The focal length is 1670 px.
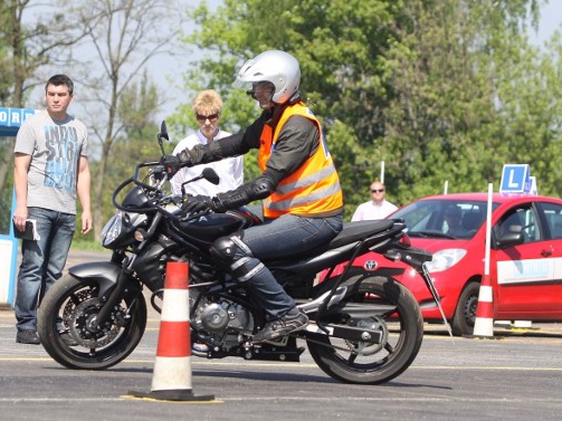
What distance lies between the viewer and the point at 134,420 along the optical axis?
742 centimetres

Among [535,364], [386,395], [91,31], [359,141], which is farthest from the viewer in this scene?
[359,141]

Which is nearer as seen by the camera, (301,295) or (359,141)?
(301,295)

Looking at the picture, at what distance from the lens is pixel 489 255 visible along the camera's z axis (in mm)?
18349

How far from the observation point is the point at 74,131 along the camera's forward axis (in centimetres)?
1287

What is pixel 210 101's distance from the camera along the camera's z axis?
40.7ft

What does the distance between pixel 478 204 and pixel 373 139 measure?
4782cm

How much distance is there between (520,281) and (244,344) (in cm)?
947

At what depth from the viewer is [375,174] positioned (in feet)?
211

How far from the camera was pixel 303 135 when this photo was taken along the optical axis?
981 centimetres

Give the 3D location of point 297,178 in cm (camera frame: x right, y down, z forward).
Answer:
(10, -19, 992)

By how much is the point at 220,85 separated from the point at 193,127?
7.59ft

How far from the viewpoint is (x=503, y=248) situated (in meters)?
18.6

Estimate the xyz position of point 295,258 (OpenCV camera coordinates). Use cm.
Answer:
(9, 28, 993)

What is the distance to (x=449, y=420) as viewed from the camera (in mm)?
8266

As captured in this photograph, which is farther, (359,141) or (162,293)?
(359,141)

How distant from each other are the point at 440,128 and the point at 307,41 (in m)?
7.80

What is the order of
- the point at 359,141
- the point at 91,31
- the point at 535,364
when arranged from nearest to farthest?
1. the point at 535,364
2. the point at 91,31
3. the point at 359,141

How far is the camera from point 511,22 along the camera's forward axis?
74846 millimetres

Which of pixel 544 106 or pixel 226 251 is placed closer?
pixel 226 251

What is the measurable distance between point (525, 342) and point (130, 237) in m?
8.42

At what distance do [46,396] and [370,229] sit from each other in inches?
101

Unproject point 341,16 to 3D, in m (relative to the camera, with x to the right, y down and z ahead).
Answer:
(2.36, -7.61, 65.52)
